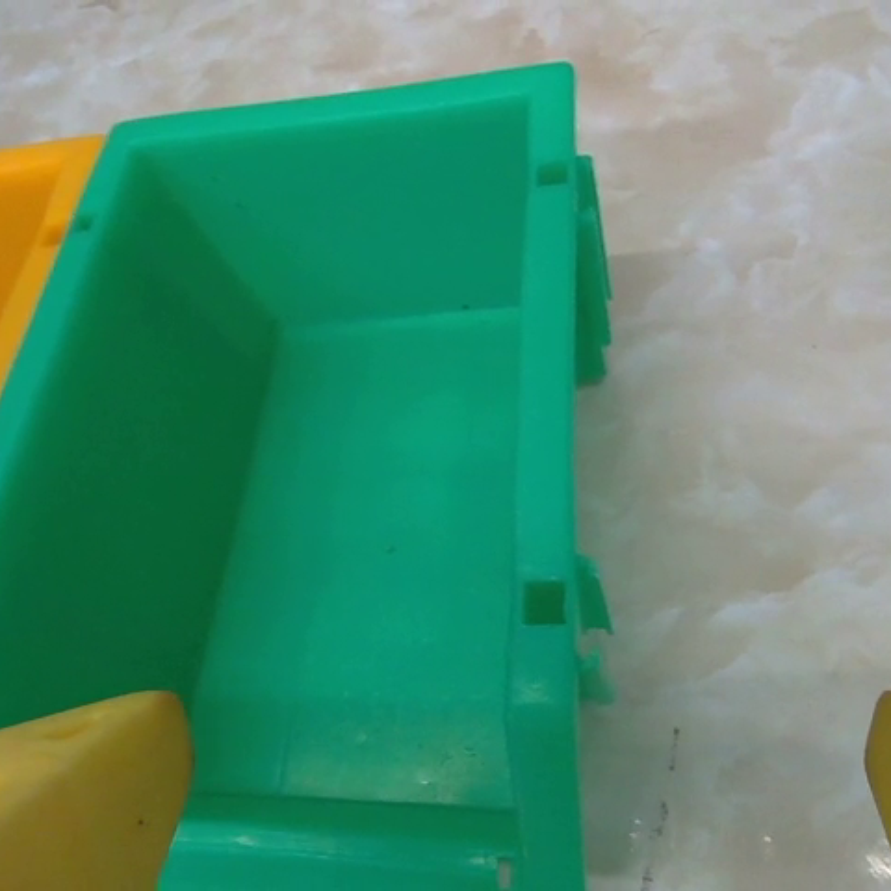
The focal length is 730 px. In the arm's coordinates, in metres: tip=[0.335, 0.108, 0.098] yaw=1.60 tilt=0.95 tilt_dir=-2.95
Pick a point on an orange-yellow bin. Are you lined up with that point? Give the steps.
Orange-yellow bin: pixel (2, 205)
Going straight down, the gripper lands at: (551, 741)
Error right in the picture ≈ -0.149 m
Error up in the picture ≈ 0.140 m
Picture right, in the arm's axes = (cos(yaw), sin(yaw)) = (cos(1.60), sin(1.60)) = (-0.029, 1.000)
Picture up, in the arm's axes = (-sin(yaw), cos(yaw)) = (-1.000, -0.029)
Move = error right × picture right + error up × picture up = -0.149 × (-0.029, 1.000) + 0.140 × (-1.000, -0.029) = (-0.136, -0.153) m
New position = tip + move = (0.335, 0.108) + (-0.136, -0.153) = (0.199, -0.045) m
Distance to move = √((-0.136)² + (-0.153)²) = 0.205 m
Lined up (within 0.02 m)? 0.205 ≥ 0.02, so no
